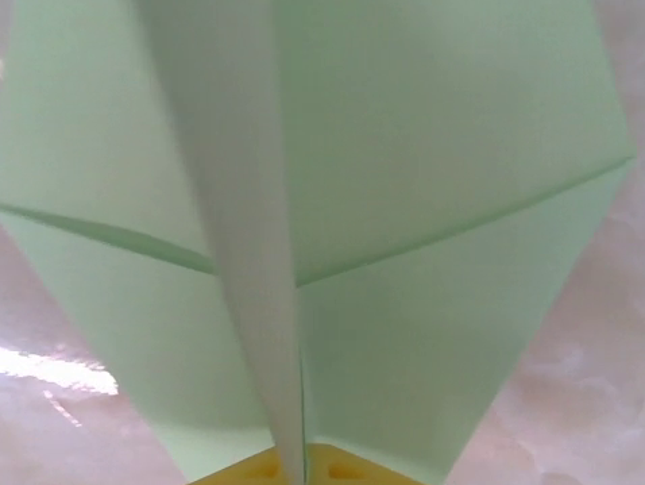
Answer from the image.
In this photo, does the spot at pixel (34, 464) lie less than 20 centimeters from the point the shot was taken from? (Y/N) Y
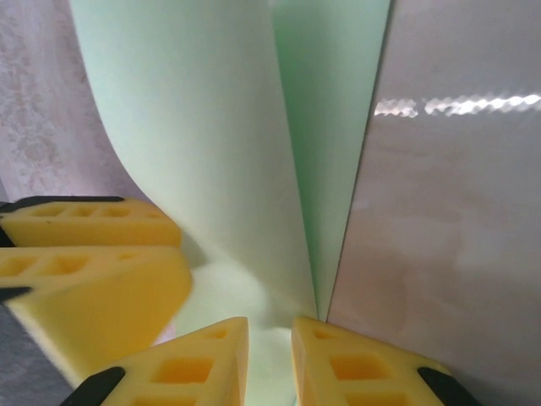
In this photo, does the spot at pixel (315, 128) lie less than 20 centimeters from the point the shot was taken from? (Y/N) Y
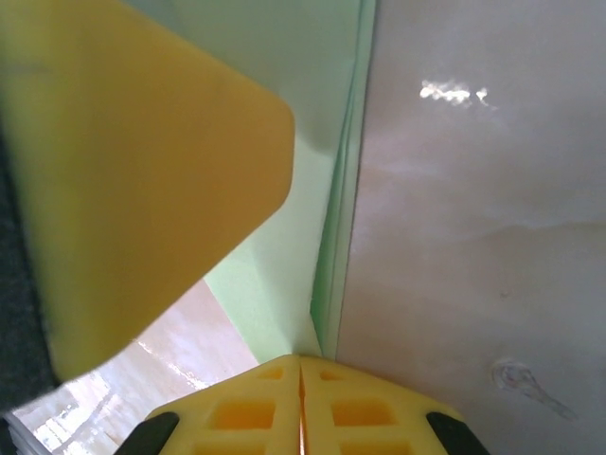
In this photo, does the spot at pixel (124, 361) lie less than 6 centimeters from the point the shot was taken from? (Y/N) N
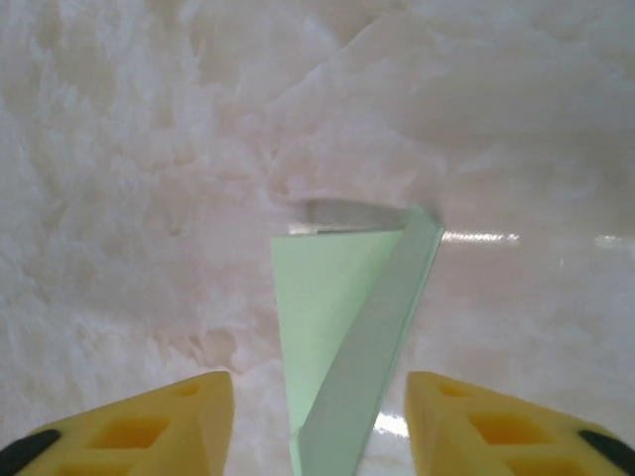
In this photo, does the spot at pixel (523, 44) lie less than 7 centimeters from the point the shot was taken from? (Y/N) N
